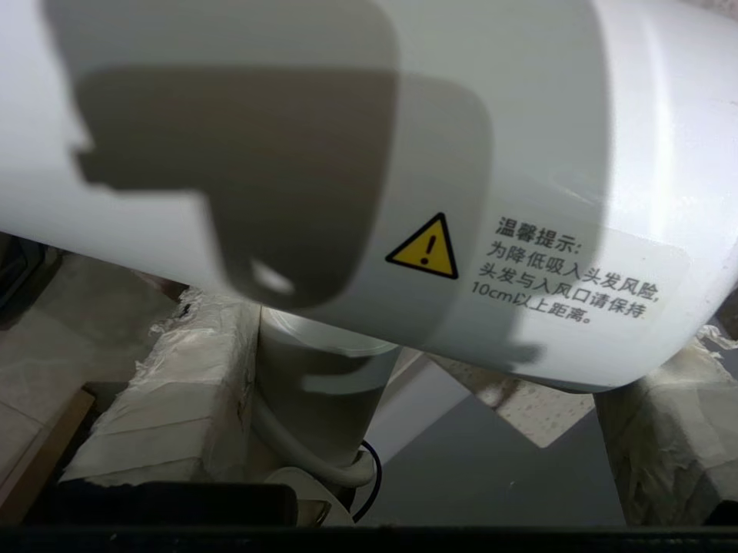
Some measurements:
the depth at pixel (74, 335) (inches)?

Close to 44.7 inches.

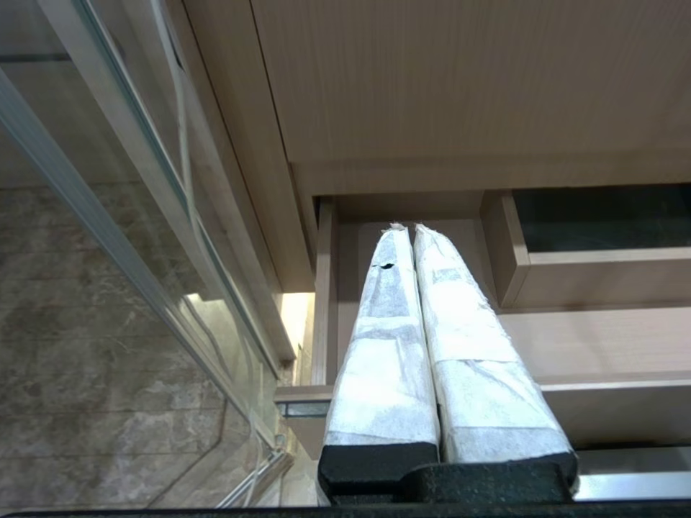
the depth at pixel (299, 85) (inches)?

Close to 19.1 inches.

